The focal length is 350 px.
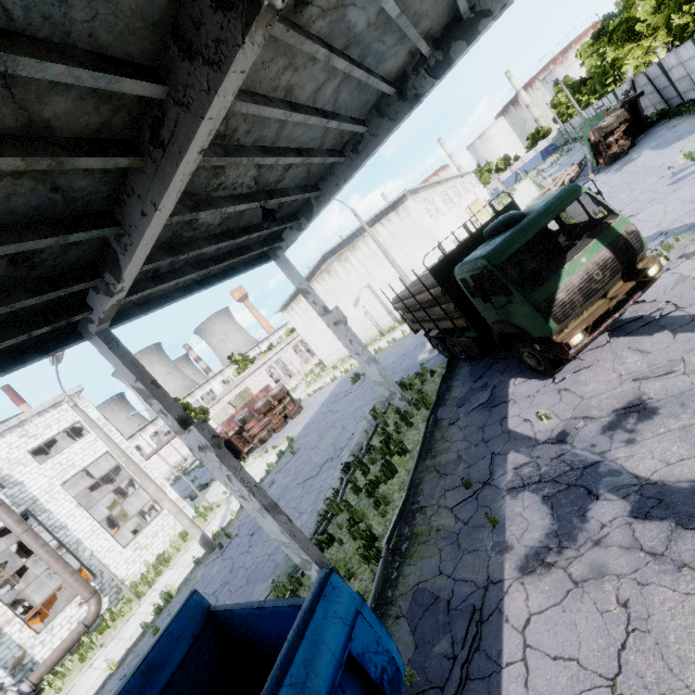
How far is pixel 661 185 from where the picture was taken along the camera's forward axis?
1496 centimetres

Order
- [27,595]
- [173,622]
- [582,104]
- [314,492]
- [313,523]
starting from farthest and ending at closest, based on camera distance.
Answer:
[582,104], [27,595], [314,492], [313,523], [173,622]

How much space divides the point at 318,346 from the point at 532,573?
101ft

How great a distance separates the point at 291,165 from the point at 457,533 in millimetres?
9206

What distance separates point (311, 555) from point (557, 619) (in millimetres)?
5020

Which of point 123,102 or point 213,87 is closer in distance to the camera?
point 213,87

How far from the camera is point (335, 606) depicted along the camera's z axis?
2.69 meters

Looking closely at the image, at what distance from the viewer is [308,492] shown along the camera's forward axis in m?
13.4

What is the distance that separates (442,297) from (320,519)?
7.58m

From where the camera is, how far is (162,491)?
15.0 metres

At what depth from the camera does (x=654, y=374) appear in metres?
6.57

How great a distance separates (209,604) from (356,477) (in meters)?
7.71

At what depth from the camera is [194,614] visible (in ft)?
13.9

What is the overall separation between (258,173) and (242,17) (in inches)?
179

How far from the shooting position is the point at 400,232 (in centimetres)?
2706

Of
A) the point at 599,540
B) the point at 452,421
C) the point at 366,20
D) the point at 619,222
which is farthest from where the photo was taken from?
the point at 452,421

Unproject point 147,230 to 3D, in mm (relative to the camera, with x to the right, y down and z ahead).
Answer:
(-3067, -1787, 5320)

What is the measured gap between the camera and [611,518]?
5.05 metres

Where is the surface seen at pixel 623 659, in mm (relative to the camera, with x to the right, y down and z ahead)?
(2993, 3381, 3764)

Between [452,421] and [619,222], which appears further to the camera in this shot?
[452,421]

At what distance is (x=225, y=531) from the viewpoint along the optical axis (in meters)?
16.4

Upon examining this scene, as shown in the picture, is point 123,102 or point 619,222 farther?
point 619,222

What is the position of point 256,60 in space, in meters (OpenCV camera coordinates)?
(-1.36, -4.31, 5.21)
